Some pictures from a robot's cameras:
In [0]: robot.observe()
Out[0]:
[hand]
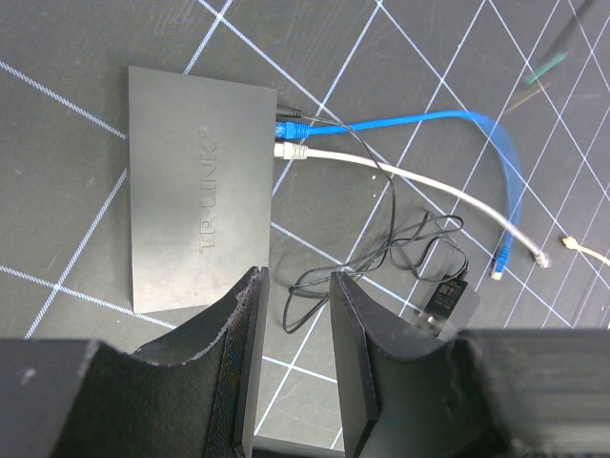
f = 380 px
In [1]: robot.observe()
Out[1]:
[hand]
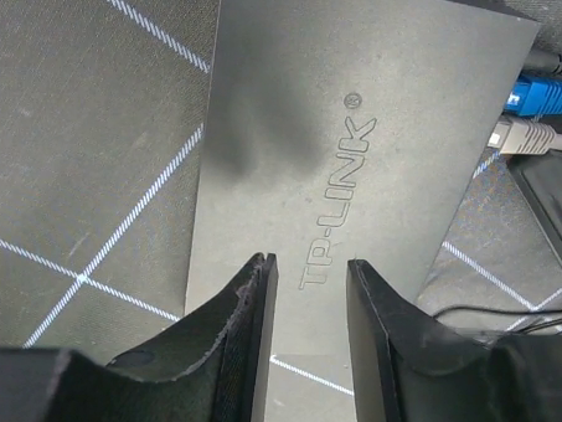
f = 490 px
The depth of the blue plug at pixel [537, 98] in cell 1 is 7 in.
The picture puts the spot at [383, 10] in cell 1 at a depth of 5 in.
